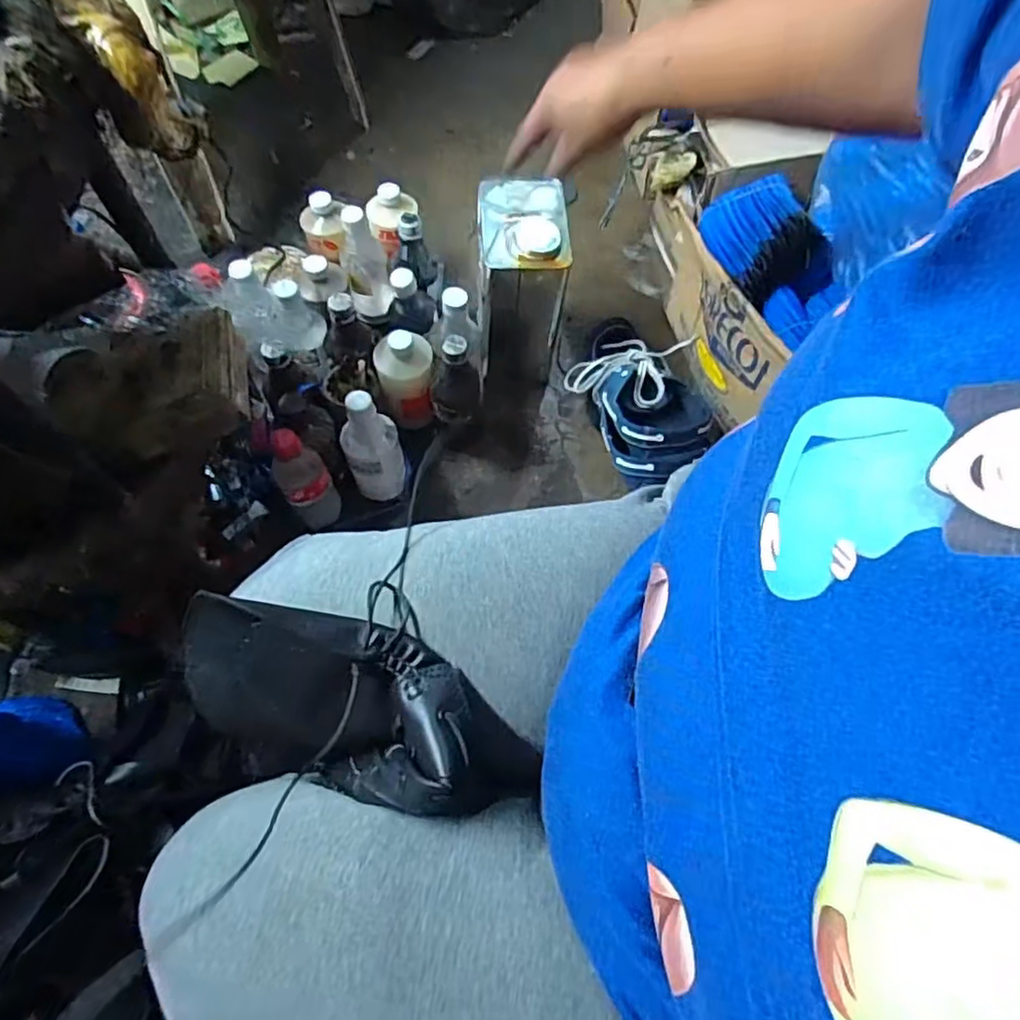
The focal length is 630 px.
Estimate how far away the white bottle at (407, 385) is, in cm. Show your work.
Endpoints: (403, 329), (403, 428)
Real size ≈ 13.1 cm
Size in pixels = 428 − 329 = 99 px
Distance = focal length × real size ÷ size in pixels = 630 × 13.1 ÷ 99 = 83.4 cm
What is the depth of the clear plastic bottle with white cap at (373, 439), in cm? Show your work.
Endpoints: (354, 390), (385, 502)
Real size ≈ 14.3 cm
Size in pixels = √((385 − 354)² + (502 − 390)²) = 116 px
Distance = focal length × real size ÷ size in pixels = 630 × 14.3 ÷ 116 = 77.7 cm
